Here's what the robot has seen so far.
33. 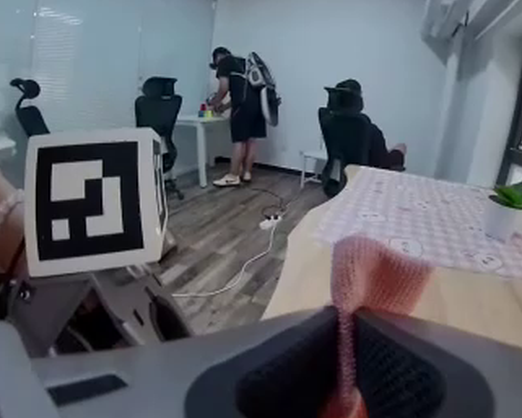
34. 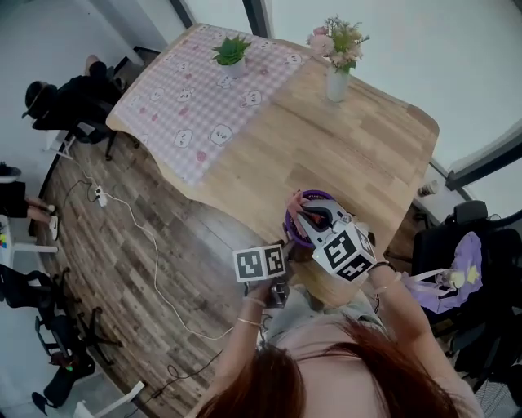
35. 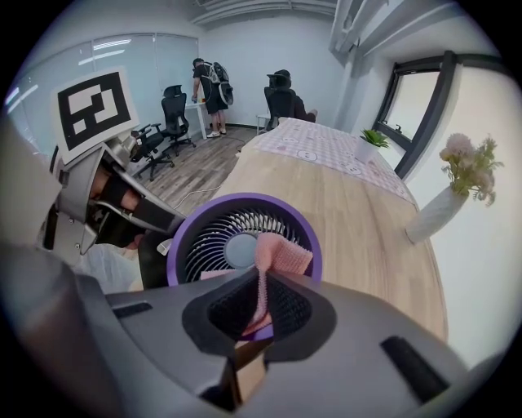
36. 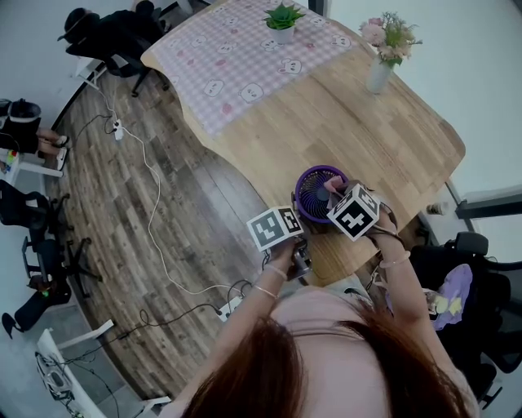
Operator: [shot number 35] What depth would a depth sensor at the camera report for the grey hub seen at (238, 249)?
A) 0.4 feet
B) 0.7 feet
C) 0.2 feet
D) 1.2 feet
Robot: A) 0.4 feet
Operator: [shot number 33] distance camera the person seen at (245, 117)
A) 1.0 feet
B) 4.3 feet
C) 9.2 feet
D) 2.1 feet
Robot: C) 9.2 feet
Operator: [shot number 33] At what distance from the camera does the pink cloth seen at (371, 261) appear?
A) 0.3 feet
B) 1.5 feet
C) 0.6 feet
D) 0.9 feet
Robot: A) 0.3 feet
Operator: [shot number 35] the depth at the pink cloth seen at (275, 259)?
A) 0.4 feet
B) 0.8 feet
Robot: A) 0.4 feet
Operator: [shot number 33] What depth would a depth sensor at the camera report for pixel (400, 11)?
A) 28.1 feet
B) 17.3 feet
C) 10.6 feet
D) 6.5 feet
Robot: D) 6.5 feet
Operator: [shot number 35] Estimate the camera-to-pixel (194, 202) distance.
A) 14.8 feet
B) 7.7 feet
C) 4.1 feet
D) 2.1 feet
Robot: C) 4.1 feet
